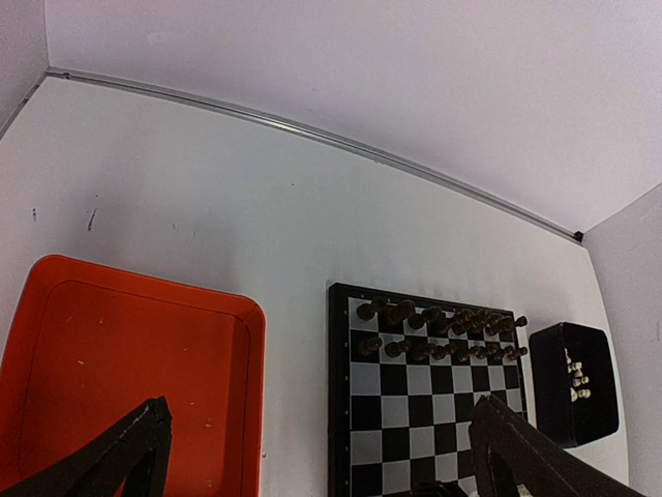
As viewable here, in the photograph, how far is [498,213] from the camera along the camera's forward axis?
562 mm

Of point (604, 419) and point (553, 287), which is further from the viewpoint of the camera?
point (553, 287)

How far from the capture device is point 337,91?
43.2 centimetres

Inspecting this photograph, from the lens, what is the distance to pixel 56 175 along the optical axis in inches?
11.17

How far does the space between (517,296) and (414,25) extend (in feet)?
1.354

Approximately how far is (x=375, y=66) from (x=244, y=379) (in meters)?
0.378

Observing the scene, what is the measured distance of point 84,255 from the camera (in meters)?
0.266

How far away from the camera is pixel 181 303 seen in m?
0.278

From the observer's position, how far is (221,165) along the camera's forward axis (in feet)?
1.223

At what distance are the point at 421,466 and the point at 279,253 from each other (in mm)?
256

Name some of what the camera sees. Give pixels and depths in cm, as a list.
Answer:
- orange tray (125, 353): 24.5 cm
- dark blue tray (595, 419): 41.8 cm

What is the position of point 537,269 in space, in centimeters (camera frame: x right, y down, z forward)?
(38.4, 5.1, 54.2)

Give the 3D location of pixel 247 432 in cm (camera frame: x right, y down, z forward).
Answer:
(-5.7, 14.8, 24.1)

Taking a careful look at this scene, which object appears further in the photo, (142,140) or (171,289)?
(142,140)

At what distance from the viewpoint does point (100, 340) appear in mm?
240

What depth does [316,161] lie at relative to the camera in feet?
1.426

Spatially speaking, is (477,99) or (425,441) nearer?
(425,441)

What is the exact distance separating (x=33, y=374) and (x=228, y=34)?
39.8 cm
